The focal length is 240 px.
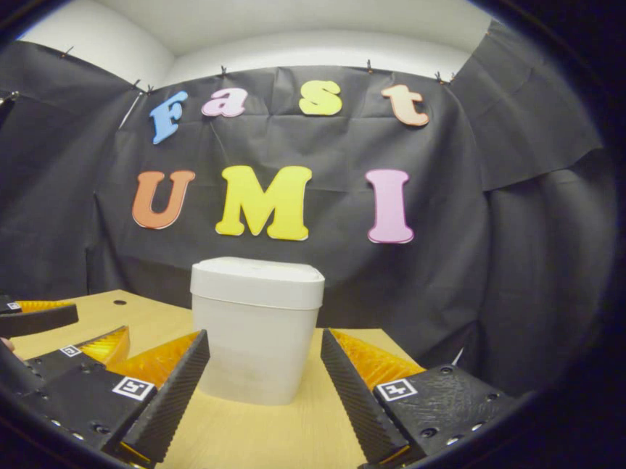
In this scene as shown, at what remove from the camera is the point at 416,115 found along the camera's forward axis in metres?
0.831

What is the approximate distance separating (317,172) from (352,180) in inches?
5.49

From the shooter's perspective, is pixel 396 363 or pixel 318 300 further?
pixel 318 300

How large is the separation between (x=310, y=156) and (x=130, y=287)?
3.399 feet

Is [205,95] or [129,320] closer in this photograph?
[129,320]

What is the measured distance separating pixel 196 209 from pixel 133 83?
1185mm

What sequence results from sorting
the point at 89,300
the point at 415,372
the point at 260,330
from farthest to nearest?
the point at 89,300
the point at 260,330
the point at 415,372

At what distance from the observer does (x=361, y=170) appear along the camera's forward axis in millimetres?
851

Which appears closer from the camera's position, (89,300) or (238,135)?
(89,300)

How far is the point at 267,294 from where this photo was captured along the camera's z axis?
29.1cm

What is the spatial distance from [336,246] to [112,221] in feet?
3.374

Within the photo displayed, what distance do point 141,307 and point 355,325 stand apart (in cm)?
80.5

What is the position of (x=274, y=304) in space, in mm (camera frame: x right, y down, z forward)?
(-48, 106, 293)

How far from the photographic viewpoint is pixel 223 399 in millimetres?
303

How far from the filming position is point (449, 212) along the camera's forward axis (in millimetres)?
792

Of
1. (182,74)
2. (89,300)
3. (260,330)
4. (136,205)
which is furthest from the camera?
(182,74)

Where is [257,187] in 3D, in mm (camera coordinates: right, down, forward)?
(-208, -206, 855)

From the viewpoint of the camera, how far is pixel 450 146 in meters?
0.801

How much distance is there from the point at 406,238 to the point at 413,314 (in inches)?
12.96

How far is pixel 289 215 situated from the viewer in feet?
2.792

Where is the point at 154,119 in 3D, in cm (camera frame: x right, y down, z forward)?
(-81.2, -71.2, 87.5)

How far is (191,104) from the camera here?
884mm

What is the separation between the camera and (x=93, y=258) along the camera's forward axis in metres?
0.758
